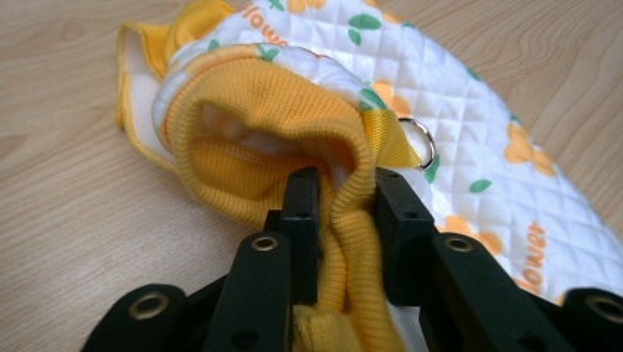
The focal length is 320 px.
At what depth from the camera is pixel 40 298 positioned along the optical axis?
110 millimetres

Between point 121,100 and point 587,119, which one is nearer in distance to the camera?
point 121,100

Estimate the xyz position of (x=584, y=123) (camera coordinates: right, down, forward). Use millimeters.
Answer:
(164, -31, 189)

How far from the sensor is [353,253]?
0.085 meters

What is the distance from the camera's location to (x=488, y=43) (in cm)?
21.3

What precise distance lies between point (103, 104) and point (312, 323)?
5.55 inches

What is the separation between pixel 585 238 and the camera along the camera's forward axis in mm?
113

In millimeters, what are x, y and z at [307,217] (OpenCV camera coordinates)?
(-1, 10, 75)

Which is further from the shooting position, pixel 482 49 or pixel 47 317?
pixel 482 49

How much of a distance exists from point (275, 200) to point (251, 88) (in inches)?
1.48

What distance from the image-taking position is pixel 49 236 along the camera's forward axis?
0.119 meters

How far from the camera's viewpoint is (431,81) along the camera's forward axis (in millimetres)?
128

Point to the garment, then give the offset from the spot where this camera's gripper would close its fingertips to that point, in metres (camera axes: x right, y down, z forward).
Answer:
[472,132], offset (0.055, -0.024, 0.015)

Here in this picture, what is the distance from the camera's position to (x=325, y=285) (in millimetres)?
82

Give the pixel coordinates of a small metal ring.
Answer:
(418, 143)

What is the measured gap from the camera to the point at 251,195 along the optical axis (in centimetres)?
10.6

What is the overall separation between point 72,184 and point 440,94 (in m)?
0.155

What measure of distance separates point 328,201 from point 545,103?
17.6 centimetres

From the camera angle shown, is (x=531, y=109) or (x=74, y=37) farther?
(x=531, y=109)
